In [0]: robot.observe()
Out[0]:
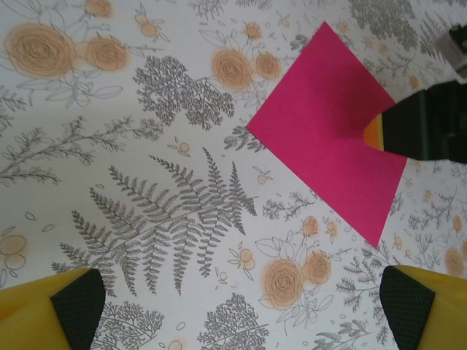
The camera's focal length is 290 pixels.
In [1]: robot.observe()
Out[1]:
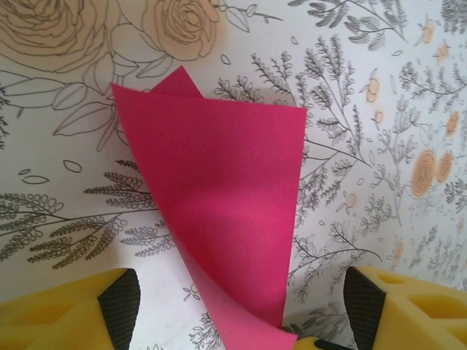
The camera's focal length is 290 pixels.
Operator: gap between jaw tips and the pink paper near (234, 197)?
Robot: About 3.5 cm.
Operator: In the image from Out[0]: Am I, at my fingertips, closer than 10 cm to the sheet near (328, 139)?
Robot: No.
